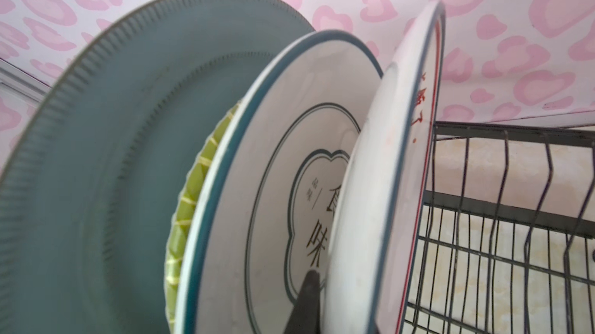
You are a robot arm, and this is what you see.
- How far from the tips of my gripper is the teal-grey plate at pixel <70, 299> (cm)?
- 8.1 cm
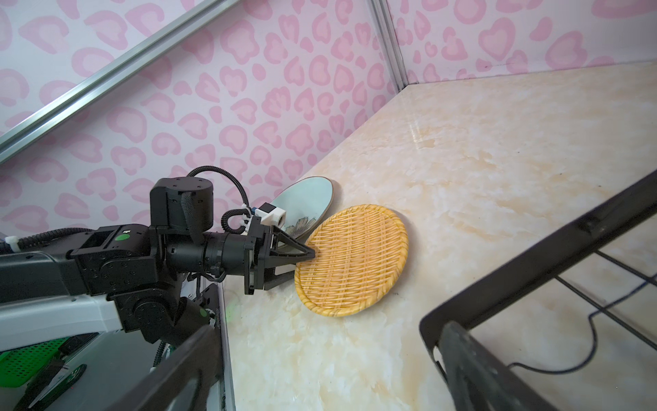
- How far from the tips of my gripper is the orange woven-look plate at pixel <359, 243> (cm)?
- 26.3 cm
